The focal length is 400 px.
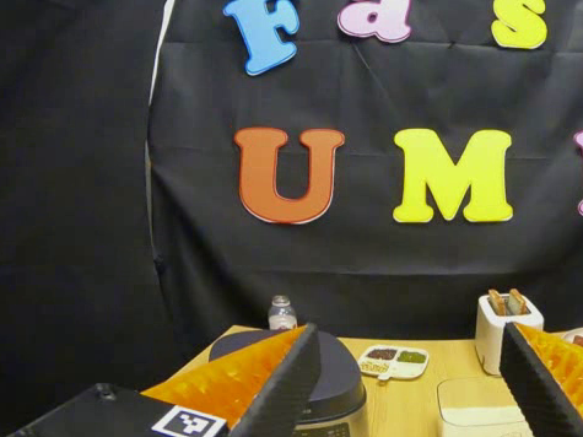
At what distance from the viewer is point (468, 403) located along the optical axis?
1.760 ft

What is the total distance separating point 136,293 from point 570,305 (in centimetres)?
127.2

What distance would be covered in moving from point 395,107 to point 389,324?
0.700 meters

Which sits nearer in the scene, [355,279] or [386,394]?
[386,394]

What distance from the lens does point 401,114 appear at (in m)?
1.023

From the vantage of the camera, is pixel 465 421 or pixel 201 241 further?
pixel 201 241

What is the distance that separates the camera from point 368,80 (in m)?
1.039

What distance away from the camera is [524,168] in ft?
3.025

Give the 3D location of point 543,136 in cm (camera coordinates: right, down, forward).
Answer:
(68.6, -24.7, 89.3)

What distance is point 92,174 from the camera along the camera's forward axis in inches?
37.94

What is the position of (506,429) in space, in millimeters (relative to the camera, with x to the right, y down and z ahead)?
(262, 360, 426)

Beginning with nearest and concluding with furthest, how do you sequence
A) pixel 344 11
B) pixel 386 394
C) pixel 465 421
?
pixel 465 421, pixel 386 394, pixel 344 11

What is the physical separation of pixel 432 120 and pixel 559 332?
0.806 meters

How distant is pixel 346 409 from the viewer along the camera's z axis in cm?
44.1

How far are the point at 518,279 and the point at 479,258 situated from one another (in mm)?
136

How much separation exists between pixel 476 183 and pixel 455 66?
1.283 feet

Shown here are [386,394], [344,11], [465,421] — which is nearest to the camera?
[465,421]

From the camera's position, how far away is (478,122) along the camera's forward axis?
0.959 meters

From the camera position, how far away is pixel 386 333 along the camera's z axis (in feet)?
3.464

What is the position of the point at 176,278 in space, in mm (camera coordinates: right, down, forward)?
(-380, 220, 1216)

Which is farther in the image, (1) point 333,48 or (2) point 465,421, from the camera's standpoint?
(1) point 333,48

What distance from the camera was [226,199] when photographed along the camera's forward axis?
3.778ft

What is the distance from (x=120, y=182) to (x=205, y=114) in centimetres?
34.3
